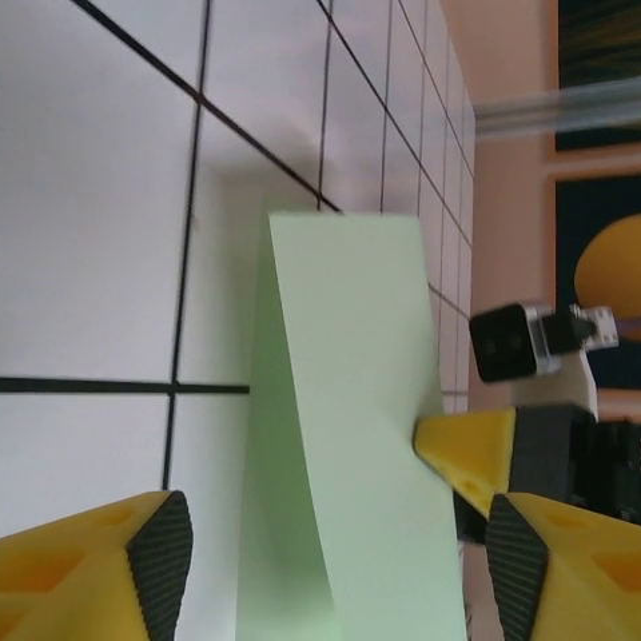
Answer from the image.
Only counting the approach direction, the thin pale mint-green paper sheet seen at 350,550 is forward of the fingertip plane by 2.5 in.
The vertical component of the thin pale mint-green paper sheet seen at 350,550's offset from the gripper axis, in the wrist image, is 3.3 in down.
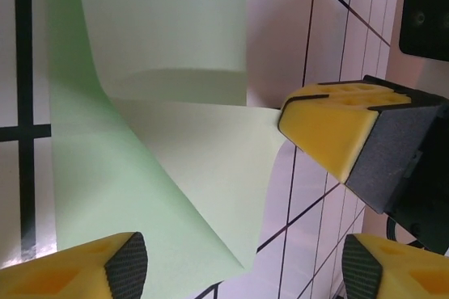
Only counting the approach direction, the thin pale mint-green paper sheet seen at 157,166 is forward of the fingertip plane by 1.7 in.
